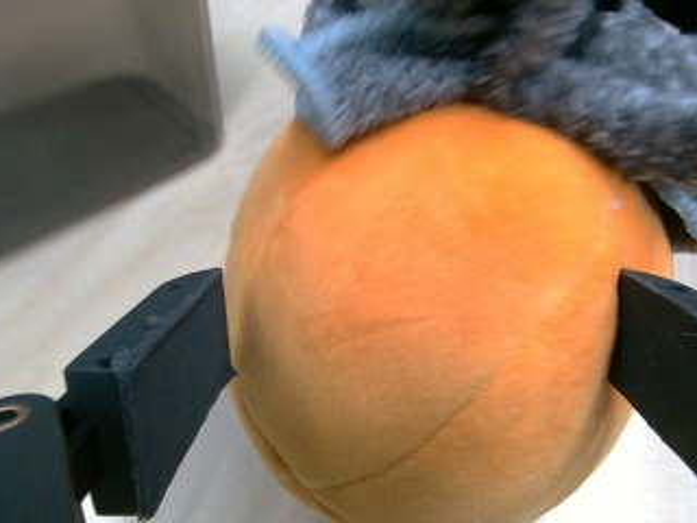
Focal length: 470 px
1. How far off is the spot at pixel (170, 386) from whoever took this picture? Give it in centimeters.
7.5cm or so.
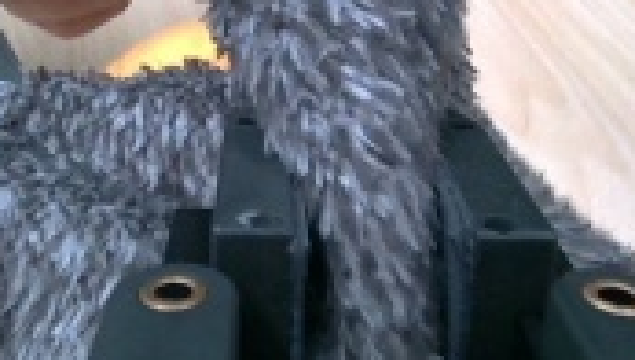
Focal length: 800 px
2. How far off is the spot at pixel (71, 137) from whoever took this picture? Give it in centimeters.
9.3cm or so.
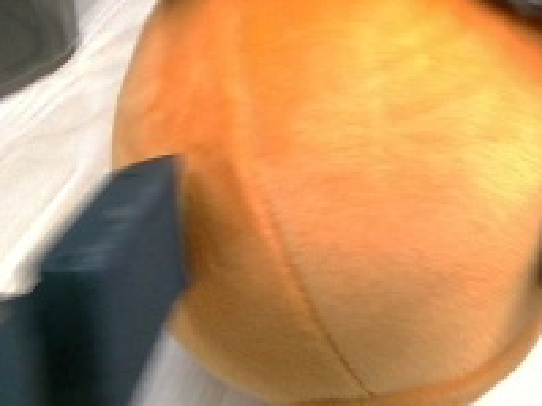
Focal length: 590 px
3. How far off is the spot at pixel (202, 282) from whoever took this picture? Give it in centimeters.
9.5cm or so.
